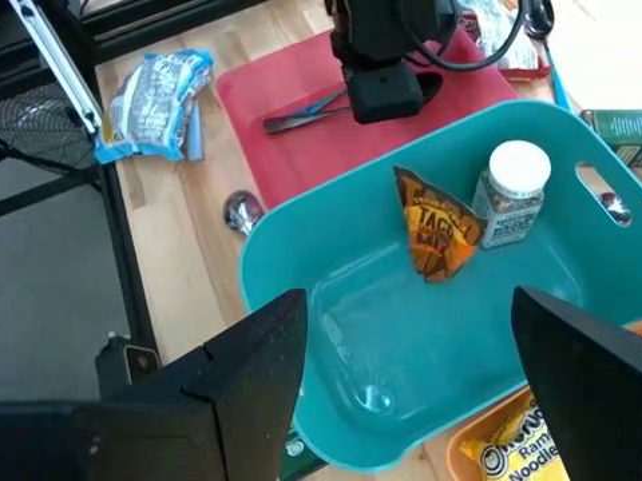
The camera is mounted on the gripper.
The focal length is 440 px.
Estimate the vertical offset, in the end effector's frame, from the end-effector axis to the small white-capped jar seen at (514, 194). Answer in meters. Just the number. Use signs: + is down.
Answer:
0.027
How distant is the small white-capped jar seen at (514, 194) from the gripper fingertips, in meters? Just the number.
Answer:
0.236
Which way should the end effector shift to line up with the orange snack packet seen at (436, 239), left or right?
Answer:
right
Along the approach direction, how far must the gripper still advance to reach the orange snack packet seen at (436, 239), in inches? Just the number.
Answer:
9.3
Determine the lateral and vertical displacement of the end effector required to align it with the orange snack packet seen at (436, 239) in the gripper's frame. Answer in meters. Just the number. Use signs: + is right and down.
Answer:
0.037, 0.071
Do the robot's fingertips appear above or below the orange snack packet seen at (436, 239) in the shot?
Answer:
below
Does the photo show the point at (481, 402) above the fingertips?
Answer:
no
